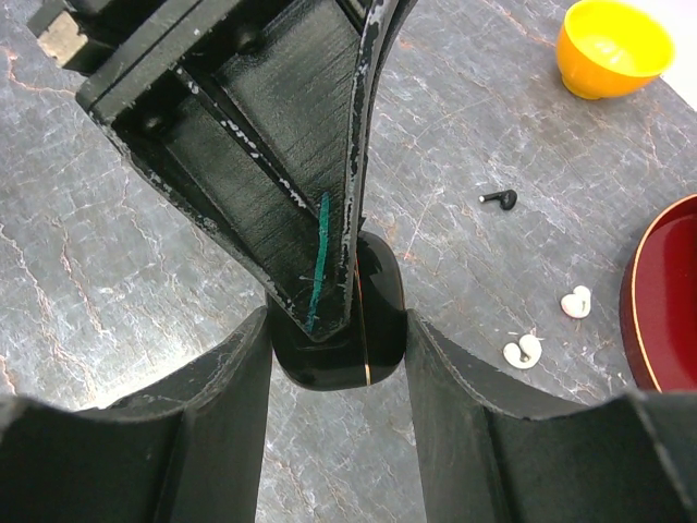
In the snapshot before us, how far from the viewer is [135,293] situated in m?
0.31

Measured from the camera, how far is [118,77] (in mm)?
91

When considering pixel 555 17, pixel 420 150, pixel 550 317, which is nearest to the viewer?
pixel 550 317

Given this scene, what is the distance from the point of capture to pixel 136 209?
34.3 centimetres

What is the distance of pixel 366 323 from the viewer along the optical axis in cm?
13.7

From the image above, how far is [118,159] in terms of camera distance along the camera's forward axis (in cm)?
36.1

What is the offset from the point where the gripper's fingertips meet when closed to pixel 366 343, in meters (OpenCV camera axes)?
(0.008, 0.005, -0.012)

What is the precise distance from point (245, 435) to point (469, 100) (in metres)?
0.42

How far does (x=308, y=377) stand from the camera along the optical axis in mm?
138

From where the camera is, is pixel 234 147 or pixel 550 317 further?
pixel 550 317

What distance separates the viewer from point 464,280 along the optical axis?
347mm

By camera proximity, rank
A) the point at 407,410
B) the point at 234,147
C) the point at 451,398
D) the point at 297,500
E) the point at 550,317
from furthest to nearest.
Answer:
the point at 550,317
the point at 407,410
the point at 297,500
the point at 234,147
the point at 451,398

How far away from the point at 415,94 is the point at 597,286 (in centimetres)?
25.0

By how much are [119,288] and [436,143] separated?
30.2 centimetres

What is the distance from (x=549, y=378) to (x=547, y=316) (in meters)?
0.05

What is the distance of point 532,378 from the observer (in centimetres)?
31.8

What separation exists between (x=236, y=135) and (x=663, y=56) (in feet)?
1.63

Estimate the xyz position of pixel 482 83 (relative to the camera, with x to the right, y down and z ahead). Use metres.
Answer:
(0.145, -0.190, 0.450)

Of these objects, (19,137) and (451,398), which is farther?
(19,137)

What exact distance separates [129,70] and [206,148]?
0.03m

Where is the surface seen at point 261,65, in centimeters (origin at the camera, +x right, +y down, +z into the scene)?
(-2.0, -4.7, 10.2)

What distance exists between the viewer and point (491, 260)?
1.174ft

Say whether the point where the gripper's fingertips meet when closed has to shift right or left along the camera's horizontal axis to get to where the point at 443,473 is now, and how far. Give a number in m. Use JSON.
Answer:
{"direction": "right", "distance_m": 0.023}

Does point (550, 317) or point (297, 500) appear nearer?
point (297, 500)

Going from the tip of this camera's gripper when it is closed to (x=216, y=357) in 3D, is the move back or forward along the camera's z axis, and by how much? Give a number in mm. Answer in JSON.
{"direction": "back", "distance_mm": 48}

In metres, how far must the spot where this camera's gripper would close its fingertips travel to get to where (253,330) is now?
0.04

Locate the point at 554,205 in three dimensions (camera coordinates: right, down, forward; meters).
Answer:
(0.192, -0.053, 0.390)
